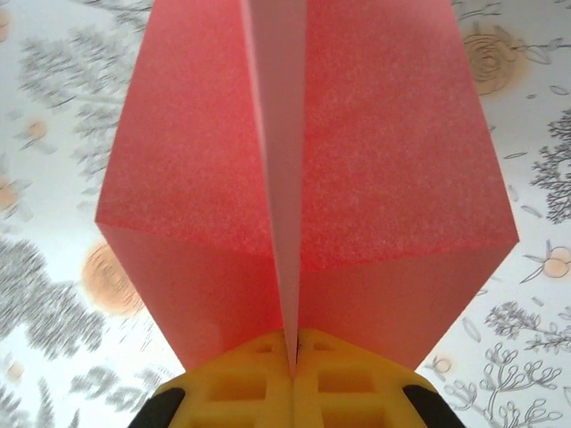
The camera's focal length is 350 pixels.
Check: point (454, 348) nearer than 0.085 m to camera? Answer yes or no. No
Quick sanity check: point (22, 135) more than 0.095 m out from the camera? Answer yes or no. Yes
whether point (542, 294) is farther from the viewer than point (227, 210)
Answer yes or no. Yes
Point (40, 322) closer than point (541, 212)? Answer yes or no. No
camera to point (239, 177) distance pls 0.065 m
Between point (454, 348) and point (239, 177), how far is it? 0.158 m
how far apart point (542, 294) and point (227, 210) 0.168 m
